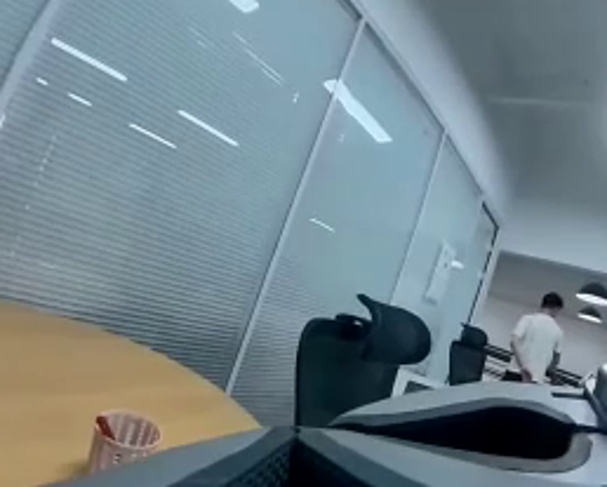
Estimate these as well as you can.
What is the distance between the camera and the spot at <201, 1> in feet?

around 3.5 feet

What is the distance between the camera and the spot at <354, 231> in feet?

around 6.2 feet

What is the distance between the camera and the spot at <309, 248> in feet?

around 5.5 feet

